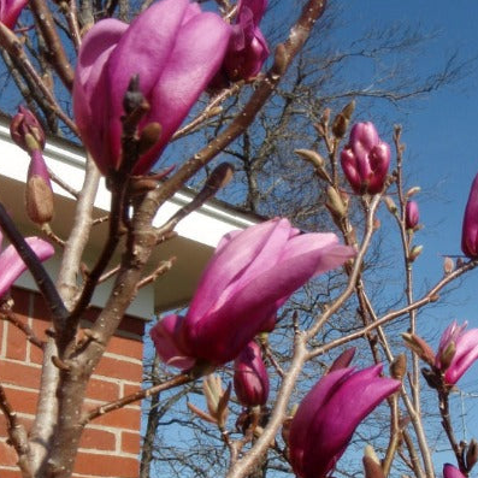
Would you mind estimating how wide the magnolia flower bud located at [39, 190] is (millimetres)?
14 mm
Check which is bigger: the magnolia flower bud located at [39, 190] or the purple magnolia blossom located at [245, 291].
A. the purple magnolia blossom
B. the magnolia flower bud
A.
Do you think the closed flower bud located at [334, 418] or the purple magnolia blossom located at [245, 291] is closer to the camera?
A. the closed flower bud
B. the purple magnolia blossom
B.
